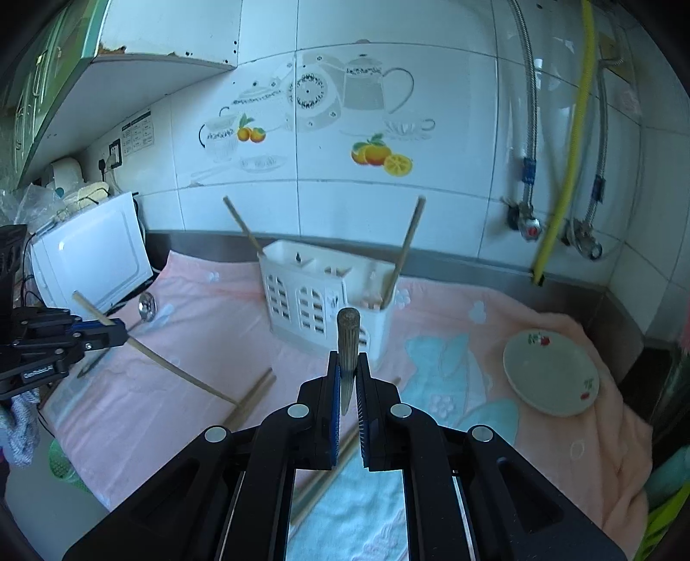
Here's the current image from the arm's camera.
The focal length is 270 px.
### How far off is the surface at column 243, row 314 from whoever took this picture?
approximately 0.471 m

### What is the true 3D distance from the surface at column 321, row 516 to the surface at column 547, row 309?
approximately 0.491 m

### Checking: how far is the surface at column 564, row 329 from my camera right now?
approximately 0.357 m

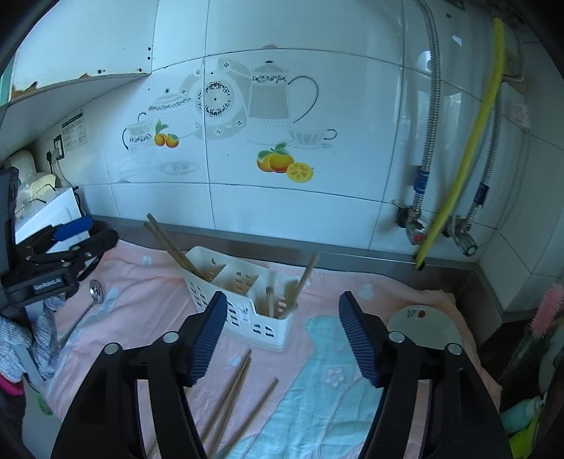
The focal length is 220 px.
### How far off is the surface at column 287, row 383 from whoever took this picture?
approximately 0.306 m

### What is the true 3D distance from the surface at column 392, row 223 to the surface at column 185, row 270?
approximately 0.380 m

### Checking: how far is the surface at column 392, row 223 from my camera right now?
approximately 0.382 m

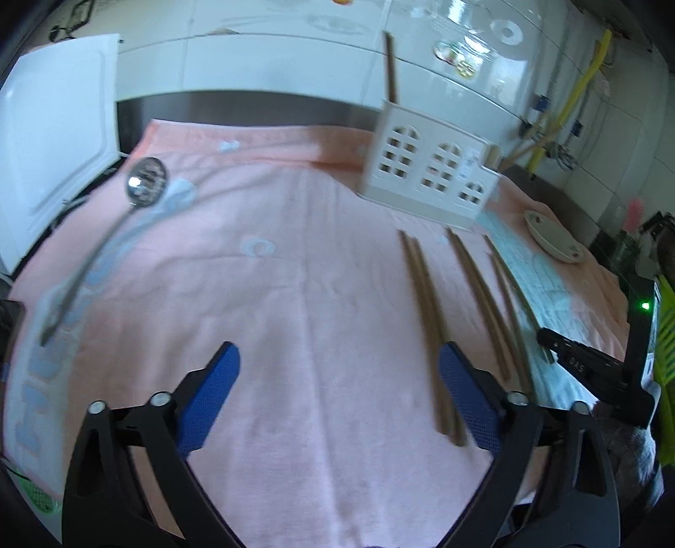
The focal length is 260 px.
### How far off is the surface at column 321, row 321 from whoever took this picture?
approximately 0.195 m

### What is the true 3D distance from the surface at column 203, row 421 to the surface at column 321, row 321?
approximately 0.131 m

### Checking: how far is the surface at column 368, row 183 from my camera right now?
approximately 0.346 m

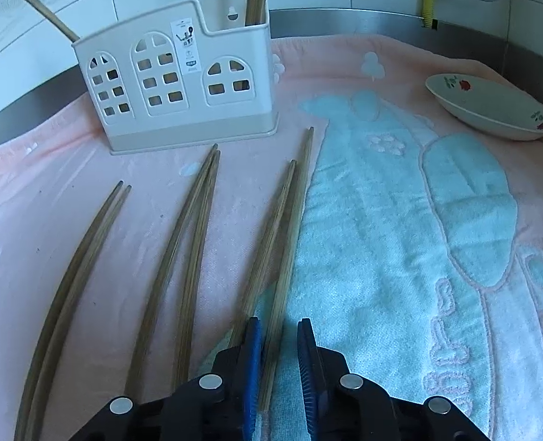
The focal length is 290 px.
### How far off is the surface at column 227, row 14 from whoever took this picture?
approximately 0.232 m

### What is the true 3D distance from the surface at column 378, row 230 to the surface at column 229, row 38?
approximately 0.189 m

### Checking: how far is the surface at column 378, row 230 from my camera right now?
approximately 0.165 m

